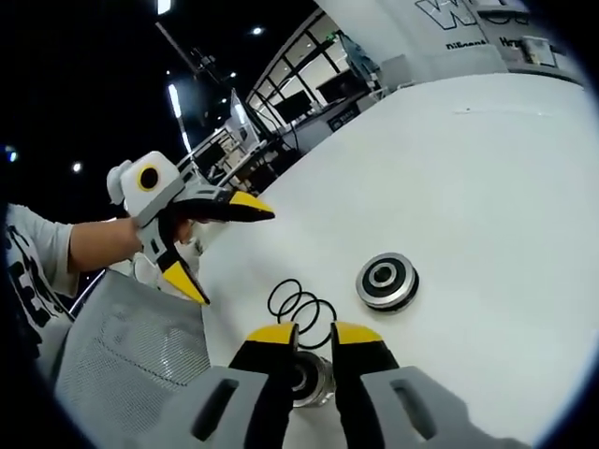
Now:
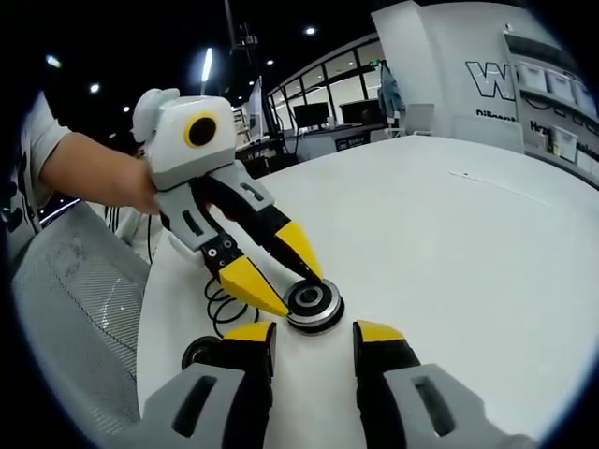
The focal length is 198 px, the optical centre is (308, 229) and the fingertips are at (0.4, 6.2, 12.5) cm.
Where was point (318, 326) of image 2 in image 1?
[398, 303]
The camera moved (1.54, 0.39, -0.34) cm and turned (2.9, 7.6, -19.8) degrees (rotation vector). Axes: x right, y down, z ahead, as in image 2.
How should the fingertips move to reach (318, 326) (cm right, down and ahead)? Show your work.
Same point in image 1: (398, 303)
Lens distortion: too large to triangulate
Depth by eye ≈ 11.6 cm
Right of the camera ≈ 0.7 cm
Down from the camera ≈ 6.2 cm
Offset = (right, down, depth) - fingertips = (0.7, 6.2, 11.6) - (0.4, 6.2, 12.5) = (0.3, 0.0, -0.9) cm
Between the fingers? yes
